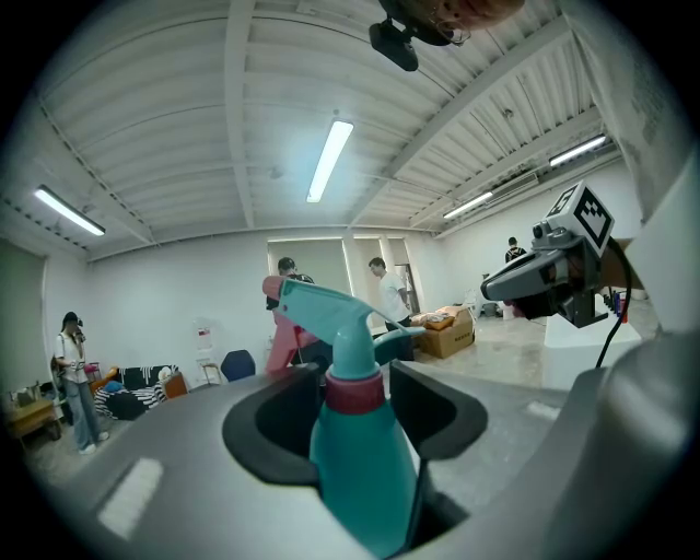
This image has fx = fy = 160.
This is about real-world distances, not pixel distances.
Query: How distant is the point at [370, 197] from the point at [440, 224]? Reply in plain English.
Result: The vector from the point at [440, 224] to the point at [370, 197] has a length of 9.9 feet.
Query: For this image, determine the depth of the point at [273, 273]. Reply in plain English.
Result: As far as I can tell, the point at [273, 273] is 8.9 feet from the camera.
Query: The point at [370, 197] is it farther from camera than the point at [387, 161]? (Y/N)
Result: Y.
Query: What's the depth to the point at [403, 238]? Reply in plain English.
Result: In camera coordinates, the point at [403, 238] has a depth of 13.7 feet.
